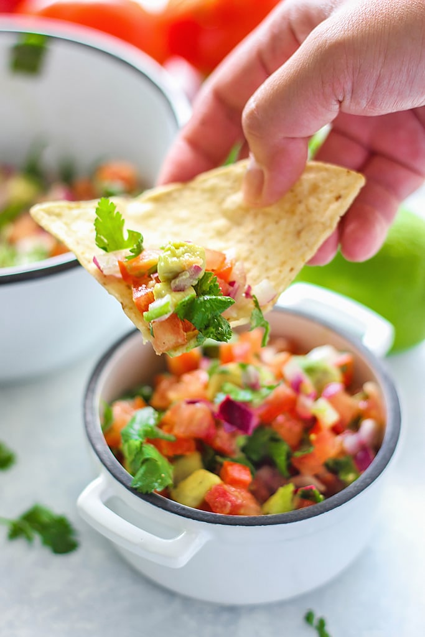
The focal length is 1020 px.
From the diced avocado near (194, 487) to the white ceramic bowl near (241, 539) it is 27 mm.
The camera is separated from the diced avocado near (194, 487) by 314 mm.
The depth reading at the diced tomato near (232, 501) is 309 mm.
